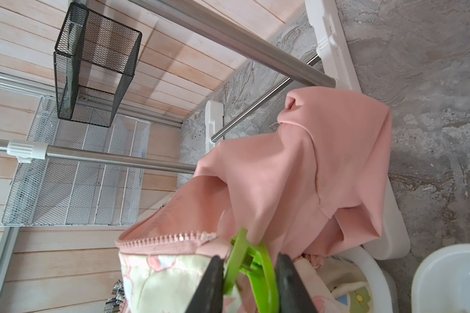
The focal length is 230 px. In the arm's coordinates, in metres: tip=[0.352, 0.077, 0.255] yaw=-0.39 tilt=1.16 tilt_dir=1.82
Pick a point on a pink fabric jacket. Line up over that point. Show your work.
Pink fabric jacket: at (295, 184)
Going straight down, the gripper lands at: (260, 268)
Offset right in the image ~ -0.022 m, ignoring height (the point only appears right of the landing spot because of the viewpoint)
Offset up in the image ~ 0.041 m
Image right, in the arm's axes = (cos(yaw), sin(yaw)) = (cos(-0.39), sin(-0.39)) = (0.925, -0.380)
Image up, in the arm's axes = (-sin(yaw), cos(yaw)) = (0.380, 0.925)
Move = offset right * image right + offset up * image up = -0.022 * (0.925, -0.380) + 0.041 * (0.380, 0.925) = (-0.005, 0.046) m
Goal = tip + move = (0.352, 0.077) + (-0.005, 0.046) = (0.347, 0.123) m
Distance to move = sqrt((-0.005)**2 + 0.046**2) = 0.046 m
Lined up before the move (within 0.02 m)? 0.046 >= 0.02, so no
